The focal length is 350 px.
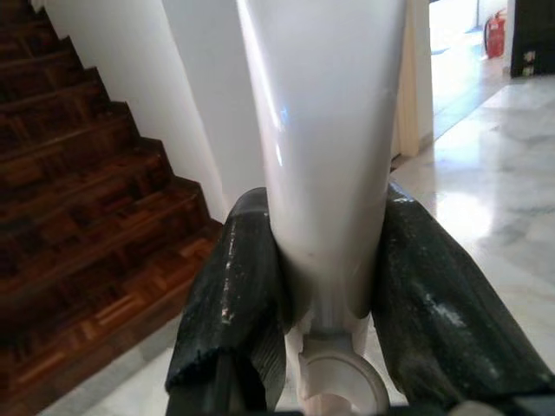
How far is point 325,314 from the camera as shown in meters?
0.07

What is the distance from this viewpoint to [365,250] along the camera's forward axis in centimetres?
6.2

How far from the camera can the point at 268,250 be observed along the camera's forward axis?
0.07m

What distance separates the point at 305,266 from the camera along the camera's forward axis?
0.06 metres

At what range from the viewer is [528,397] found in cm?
7.9

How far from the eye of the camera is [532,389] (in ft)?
0.26

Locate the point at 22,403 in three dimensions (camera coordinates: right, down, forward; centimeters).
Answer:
(-64.0, 50.2, 88.5)

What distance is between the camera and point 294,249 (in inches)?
2.47

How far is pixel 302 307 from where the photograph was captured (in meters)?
0.07

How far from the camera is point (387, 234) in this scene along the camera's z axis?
0.07m

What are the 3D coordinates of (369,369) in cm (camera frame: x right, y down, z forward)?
(1.8, 3.2, 6.8)
